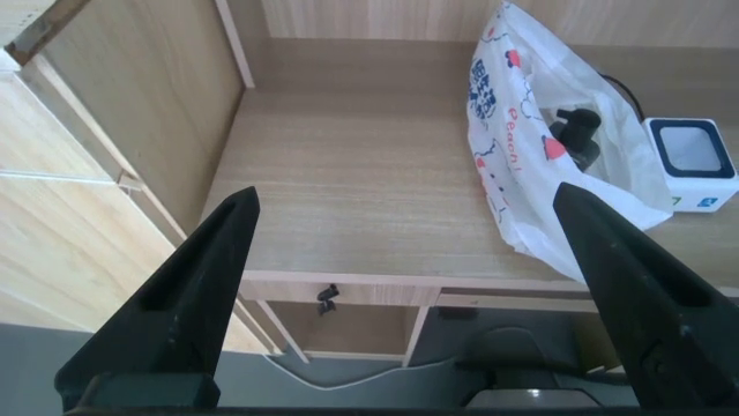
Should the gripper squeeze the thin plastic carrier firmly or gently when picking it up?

Gently

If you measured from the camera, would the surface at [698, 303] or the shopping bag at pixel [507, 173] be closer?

the surface at [698, 303]

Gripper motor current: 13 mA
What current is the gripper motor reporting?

13 mA

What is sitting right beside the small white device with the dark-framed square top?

A white plastic bag with printed lettering is next to it.

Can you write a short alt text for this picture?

A robot gripper's view of a wooden desk with a few items on its right side.

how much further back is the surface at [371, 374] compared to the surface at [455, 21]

0.376 m

